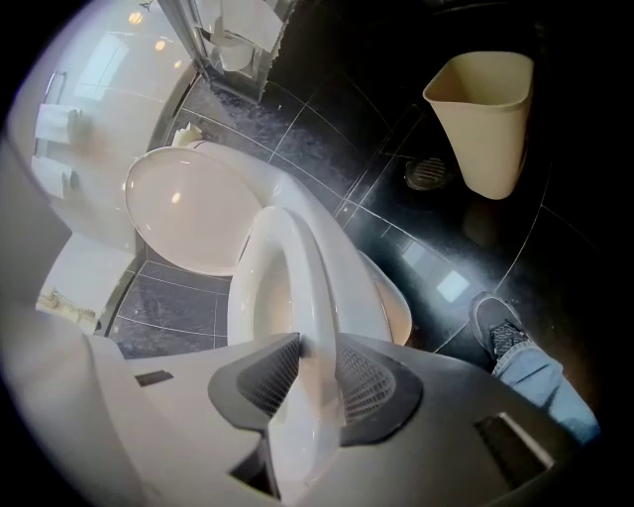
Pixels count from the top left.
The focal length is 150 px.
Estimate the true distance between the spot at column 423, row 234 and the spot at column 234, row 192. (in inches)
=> 22.2 in
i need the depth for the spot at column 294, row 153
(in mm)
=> 531 mm
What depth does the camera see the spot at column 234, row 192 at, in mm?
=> 326 mm
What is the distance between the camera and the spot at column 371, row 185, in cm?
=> 63.4 cm
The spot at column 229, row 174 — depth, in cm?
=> 30.1 cm
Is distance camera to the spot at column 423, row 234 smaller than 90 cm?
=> yes
